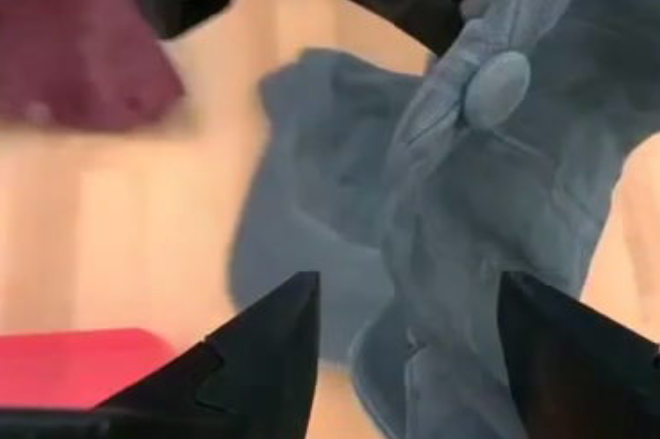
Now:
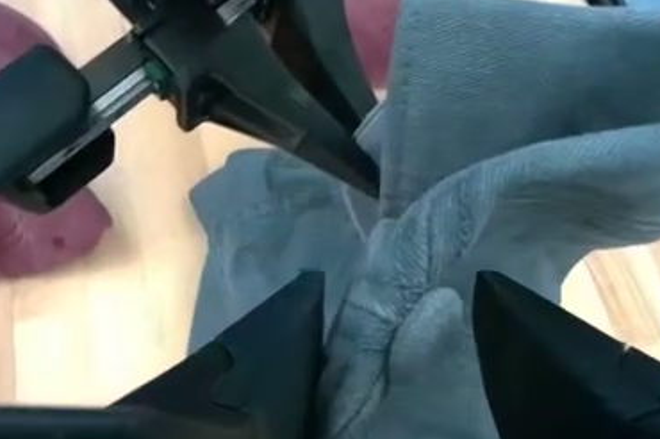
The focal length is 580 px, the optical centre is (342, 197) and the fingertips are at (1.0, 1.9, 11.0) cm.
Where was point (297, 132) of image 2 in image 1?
out of view
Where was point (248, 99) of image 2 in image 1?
out of view
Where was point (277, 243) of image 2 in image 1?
[335, 138]
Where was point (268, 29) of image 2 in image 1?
out of view
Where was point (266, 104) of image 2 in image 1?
out of view
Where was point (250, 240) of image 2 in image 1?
[312, 130]
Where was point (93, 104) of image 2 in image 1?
out of view
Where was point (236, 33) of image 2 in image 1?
out of view
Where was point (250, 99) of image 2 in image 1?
out of view
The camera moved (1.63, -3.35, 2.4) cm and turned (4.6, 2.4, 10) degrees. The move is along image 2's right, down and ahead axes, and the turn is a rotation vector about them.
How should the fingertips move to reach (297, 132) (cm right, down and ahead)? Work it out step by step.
Same point in image 1: out of view, so can't triangulate
Estimated depth ≈ 18.6 cm
Right of the camera = (x - centre x) · depth / focal length = (297 - 342) · 18.6 / 580 = -1.4 cm
Down from the camera = (y - centre y) · depth / focal length = (132 - 197) · 18.6 / 580 = -2.1 cm
Offset = (right, down, depth) - fingertips = (-1.4, -2.1, 18.6) - (1.0, 1.9, 11.0) = (-2.4, -4.0, 7.6) cm
Between the fingers? no
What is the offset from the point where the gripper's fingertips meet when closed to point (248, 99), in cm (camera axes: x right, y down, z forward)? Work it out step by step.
Same point in image 1: out of view, so can't triangulate
Estimated depth ≈ 17.7 cm
Right of the camera = (x - centre x) · depth / focal length = (248 - 342) · 17.7 / 580 = -2.9 cm
Down from the camera = (y - centre y) · depth / focal length = (99 - 197) · 17.7 / 580 = -3.0 cm
Offset = (right, down, depth) - fingertips = (-2.9, -3.0, 17.7) - (1.0, 1.9, 11.0) = (-3.9, -4.9, 6.7) cm
Between the fingers? no
